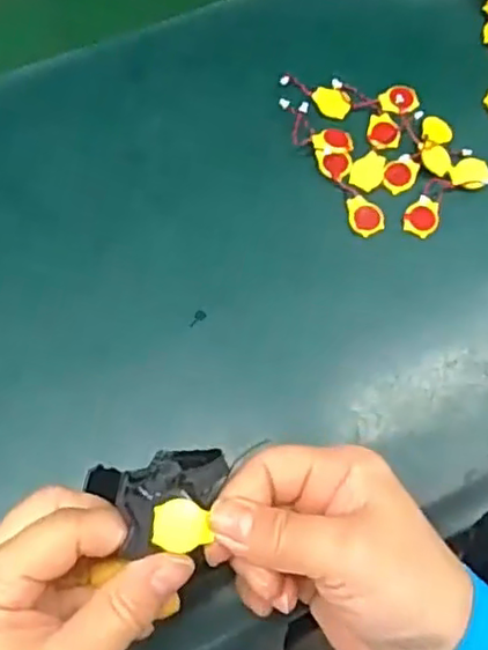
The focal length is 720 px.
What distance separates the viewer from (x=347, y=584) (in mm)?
273

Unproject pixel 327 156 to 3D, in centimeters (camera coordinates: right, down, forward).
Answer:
(5.1, -10.2, 43.1)

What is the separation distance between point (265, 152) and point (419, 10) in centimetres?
15.3

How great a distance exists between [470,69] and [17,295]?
0.318 meters

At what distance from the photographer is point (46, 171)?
42.6 centimetres

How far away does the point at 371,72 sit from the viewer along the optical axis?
1.504 ft

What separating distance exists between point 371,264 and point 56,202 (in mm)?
190

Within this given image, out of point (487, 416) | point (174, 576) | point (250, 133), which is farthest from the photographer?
point (250, 133)

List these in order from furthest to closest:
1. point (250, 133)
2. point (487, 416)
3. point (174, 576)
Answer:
point (250, 133) > point (487, 416) > point (174, 576)

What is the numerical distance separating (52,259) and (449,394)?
238mm

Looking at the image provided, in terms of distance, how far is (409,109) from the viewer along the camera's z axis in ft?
1.449

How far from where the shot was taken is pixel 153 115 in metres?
0.438

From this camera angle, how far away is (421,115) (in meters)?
0.436

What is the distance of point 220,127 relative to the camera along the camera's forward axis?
438 millimetres

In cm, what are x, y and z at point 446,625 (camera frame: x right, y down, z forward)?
(7.5, 11.1, 27.3)

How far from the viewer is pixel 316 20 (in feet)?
1.515

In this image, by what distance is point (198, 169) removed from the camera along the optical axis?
1.424 feet

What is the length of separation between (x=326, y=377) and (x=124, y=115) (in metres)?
0.201

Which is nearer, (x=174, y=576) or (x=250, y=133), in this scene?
(x=174, y=576)

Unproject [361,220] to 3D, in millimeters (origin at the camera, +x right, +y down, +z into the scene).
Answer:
(70, -62, 424)

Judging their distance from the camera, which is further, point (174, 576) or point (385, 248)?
point (385, 248)

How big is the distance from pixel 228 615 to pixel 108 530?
113 millimetres

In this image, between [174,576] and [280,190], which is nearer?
[174,576]
